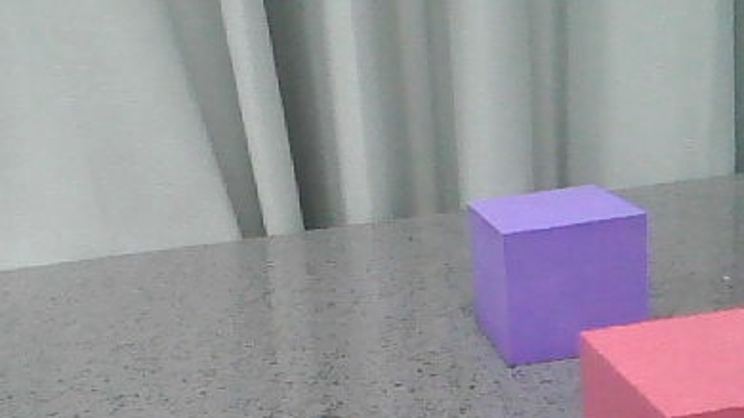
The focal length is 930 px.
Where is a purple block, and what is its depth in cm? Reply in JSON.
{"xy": [558, 254], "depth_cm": 38.5}
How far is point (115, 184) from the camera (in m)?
0.644
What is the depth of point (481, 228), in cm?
41.9
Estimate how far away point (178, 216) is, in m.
0.652
